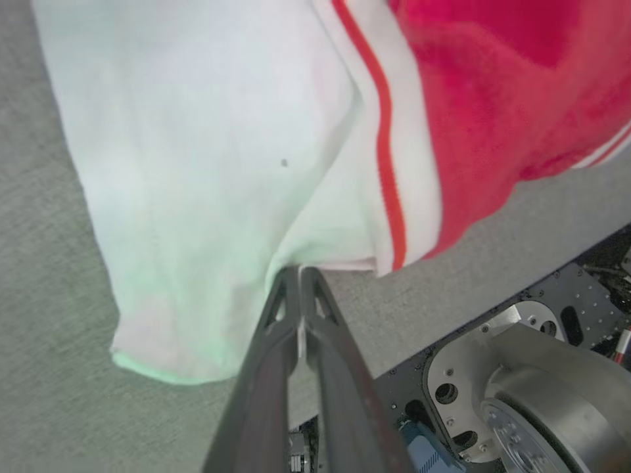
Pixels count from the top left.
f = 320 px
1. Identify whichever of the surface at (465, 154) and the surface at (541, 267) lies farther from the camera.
the surface at (541, 267)
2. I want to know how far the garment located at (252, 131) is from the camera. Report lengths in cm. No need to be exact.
10 cm
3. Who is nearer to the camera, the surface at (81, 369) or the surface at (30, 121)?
the surface at (30, 121)
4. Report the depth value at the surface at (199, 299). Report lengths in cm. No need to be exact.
11 cm
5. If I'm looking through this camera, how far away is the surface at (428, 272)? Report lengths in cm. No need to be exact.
13 cm
